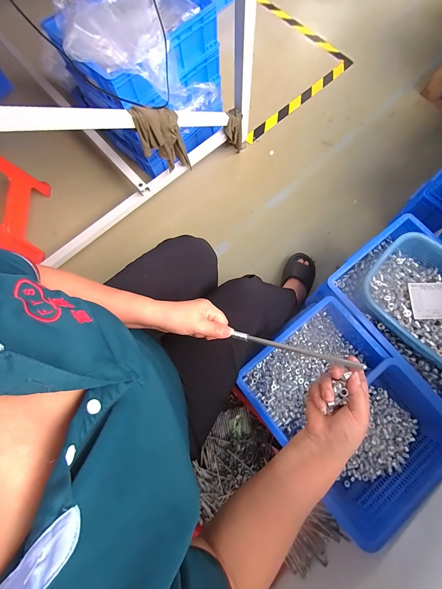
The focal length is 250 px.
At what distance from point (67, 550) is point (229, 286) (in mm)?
412

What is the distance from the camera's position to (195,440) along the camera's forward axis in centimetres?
47.1

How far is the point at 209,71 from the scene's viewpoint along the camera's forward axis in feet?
2.671

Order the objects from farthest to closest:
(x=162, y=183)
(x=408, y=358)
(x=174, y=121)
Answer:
1. (x=162, y=183)
2. (x=174, y=121)
3. (x=408, y=358)

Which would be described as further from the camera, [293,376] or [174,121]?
[174,121]

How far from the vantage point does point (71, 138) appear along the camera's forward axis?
39.66 inches

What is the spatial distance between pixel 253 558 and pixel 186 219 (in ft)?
3.118

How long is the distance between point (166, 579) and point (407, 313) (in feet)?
2.170

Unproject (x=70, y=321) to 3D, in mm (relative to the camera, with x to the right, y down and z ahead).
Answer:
(-139, 24, 244)

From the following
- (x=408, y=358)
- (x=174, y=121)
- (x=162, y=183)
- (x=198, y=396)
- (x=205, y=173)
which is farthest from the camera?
(x=205, y=173)

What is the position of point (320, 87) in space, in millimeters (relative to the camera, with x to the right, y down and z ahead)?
(463, -961, 1104)

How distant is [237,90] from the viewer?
31.47 inches

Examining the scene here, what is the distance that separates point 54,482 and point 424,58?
196.4 centimetres

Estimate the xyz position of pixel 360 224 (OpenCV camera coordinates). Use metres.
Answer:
(0.563, -0.283, 0.972)

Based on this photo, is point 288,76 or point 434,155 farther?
point 288,76

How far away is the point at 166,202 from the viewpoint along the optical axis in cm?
100.7

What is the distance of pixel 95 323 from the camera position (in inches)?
10.41

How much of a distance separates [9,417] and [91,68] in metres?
0.860

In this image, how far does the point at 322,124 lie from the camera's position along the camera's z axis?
1.074 metres

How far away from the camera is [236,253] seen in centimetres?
97.0

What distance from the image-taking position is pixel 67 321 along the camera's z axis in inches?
9.50

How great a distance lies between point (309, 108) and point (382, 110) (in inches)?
12.48

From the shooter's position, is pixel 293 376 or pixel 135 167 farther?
pixel 135 167
